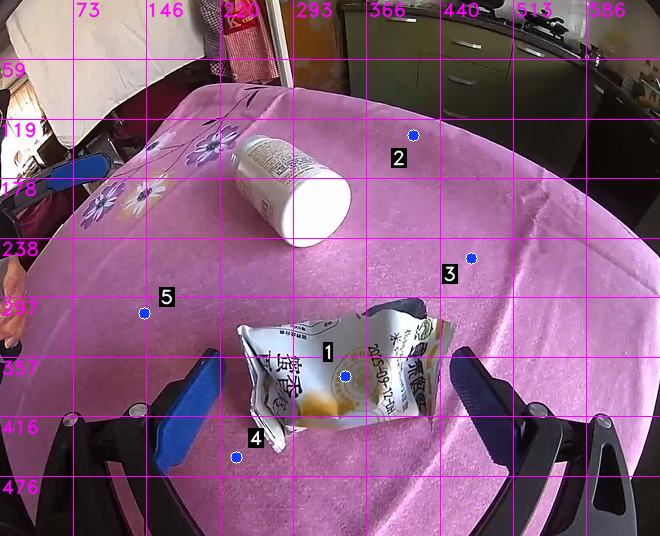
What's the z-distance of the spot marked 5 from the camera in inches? Approx. 5.9 inches.
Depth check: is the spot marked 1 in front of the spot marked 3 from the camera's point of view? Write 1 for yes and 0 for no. 1
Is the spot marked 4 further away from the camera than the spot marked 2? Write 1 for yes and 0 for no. 0
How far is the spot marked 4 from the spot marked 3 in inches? Approx. 6.4 inches.
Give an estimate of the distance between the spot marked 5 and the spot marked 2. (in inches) Approx. 9.0 inches.
